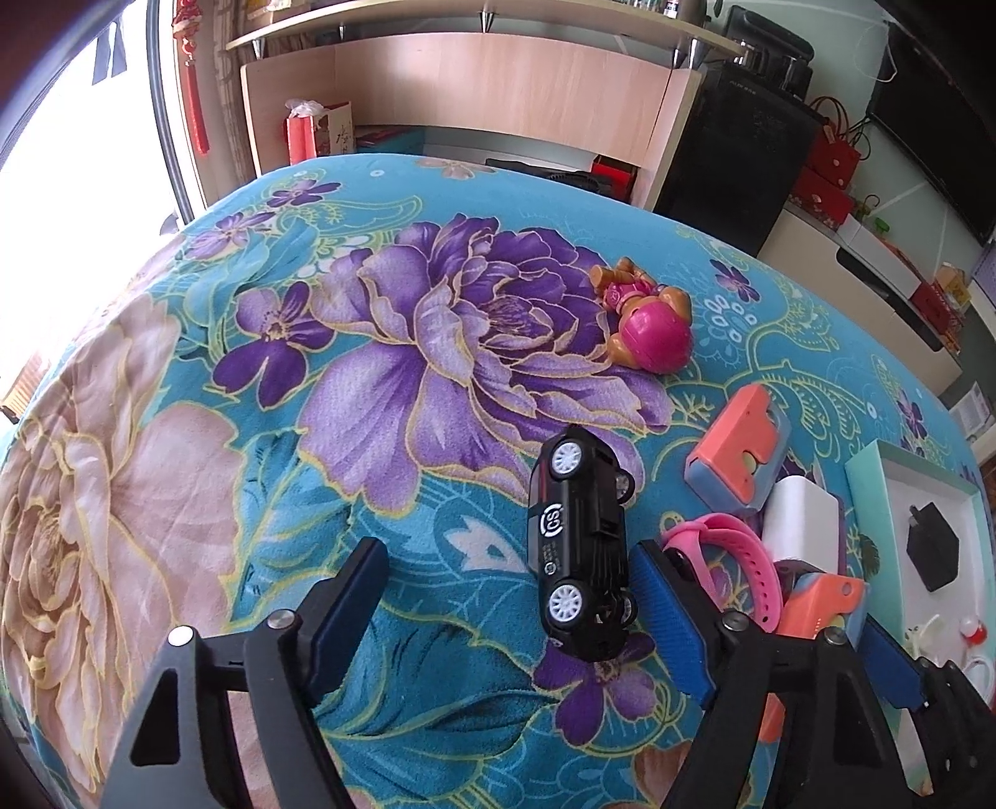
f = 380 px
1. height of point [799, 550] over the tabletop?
It's 21 millimetres up.
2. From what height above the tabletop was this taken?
The camera is at 130 millimetres.
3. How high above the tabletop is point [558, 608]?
Its height is 27 millimetres.
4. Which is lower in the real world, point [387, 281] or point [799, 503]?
It's point [387, 281].
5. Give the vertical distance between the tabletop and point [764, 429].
It's 17 millimetres up.
